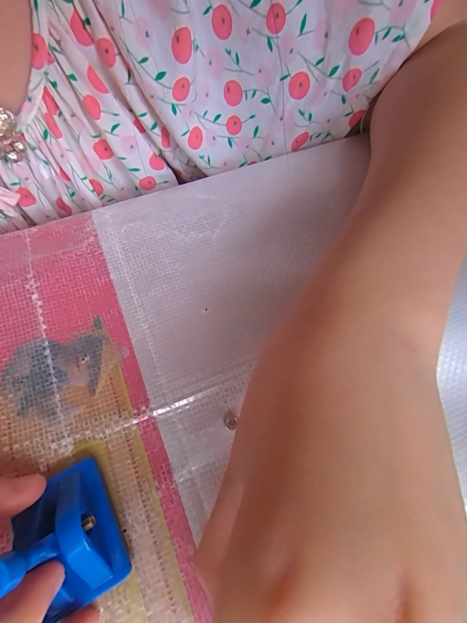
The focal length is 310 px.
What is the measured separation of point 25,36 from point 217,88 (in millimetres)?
106

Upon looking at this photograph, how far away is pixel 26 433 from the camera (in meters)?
0.133

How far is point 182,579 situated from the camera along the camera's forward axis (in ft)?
0.379

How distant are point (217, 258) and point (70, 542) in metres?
0.134

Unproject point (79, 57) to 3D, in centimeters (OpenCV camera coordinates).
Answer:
(-7.8, -13.0, 15.8)

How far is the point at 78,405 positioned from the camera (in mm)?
139

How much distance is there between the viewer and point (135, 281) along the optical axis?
164 mm

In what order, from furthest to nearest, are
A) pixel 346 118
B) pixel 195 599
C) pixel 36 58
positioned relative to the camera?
pixel 346 118 → pixel 36 58 → pixel 195 599

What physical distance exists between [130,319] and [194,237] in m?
0.058

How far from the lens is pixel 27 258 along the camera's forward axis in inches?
6.60

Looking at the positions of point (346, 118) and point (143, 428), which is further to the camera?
point (346, 118)

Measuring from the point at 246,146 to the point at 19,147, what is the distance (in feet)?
0.477

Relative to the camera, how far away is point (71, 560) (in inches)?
4.10

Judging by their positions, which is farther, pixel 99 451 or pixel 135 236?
pixel 135 236

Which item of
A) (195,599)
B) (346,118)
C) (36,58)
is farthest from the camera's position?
(346,118)

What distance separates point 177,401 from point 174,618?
0.075m

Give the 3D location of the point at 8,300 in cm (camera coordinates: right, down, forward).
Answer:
(-11.4, -0.6, 15.6)

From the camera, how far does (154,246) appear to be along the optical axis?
17.1 centimetres

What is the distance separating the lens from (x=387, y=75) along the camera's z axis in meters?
0.183

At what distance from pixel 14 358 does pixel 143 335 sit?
60mm

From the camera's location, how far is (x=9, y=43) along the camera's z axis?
14.4 centimetres

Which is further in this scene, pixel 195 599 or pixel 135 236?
pixel 135 236

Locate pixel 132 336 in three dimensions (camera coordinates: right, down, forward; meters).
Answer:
(-0.050, 0.012, 0.152)
